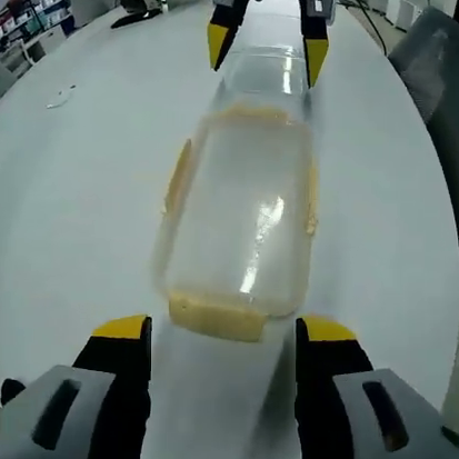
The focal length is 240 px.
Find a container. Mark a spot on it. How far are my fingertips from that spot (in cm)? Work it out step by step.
Where the fingertips would meet: at (221, 301), depth: about 12.4 cm
Container: at (232, 249), depth: about 16.6 cm
Ahead = object depth - fingertip depth = 16.6 - 12.4 = 4.2 cm
Right of the fingertips: about 0.8 cm
Down from the fingertips: about -2.3 cm
Total distance = sqrt(ahead^2 + right^2 + down^2) = sqrt(4.2^2 + 0.8^2 + (-2.3)^2) = 4.9 cm
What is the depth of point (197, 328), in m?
0.140
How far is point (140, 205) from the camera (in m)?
0.191
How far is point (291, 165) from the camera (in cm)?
19.6
